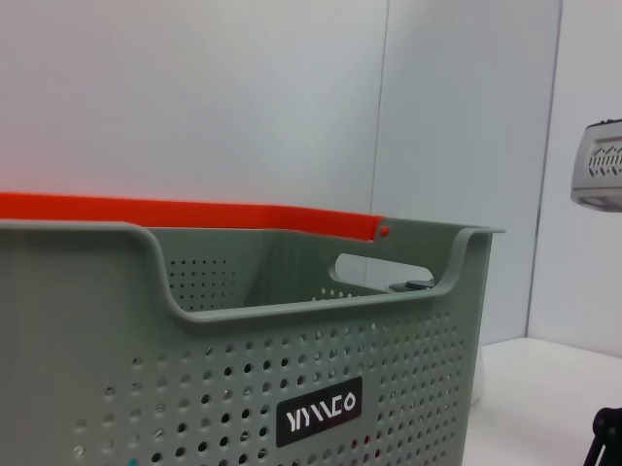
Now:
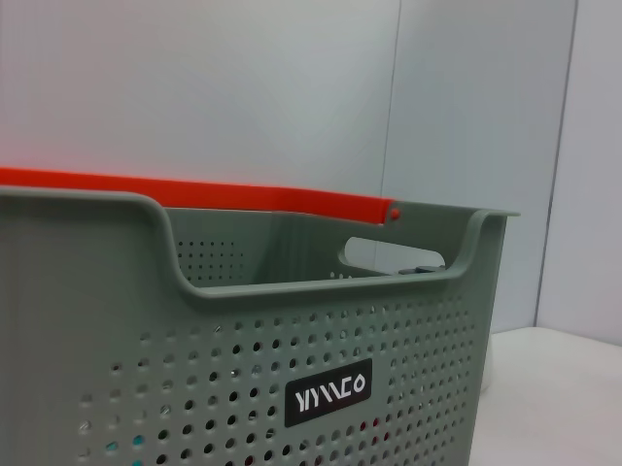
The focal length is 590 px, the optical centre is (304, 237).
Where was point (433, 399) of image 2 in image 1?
[423, 415]
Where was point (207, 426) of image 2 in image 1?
[200, 448]
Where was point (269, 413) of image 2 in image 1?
[261, 433]
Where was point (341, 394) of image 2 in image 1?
[332, 413]
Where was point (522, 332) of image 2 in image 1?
[513, 343]
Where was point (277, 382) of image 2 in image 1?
[268, 403]
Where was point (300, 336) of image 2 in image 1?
[291, 356]
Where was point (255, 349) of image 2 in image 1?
[246, 370]
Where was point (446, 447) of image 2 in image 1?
[437, 461]
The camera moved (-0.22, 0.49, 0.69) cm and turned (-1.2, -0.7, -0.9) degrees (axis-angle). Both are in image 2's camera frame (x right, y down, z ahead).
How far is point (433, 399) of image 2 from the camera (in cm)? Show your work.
Match in image 1: (423, 415)
Lens distortion: small
Without the rotation = (423, 415) rotated by (1.2, 0.7, 0.9) degrees = (427, 404)
Disparity in x = 427 - 433 = -6 px, too small to triangulate
Depth ≈ 35.2 cm
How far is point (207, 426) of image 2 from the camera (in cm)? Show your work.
Match in image 1: (200, 448)
Lens distortion: small
Without the rotation = (200, 448) rotated by (1.2, 0.7, 0.9) degrees = (205, 432)
Disparity in y = 432 - 426 = 6 px, too small to triangulate
Depth ≈ 25.0 cm
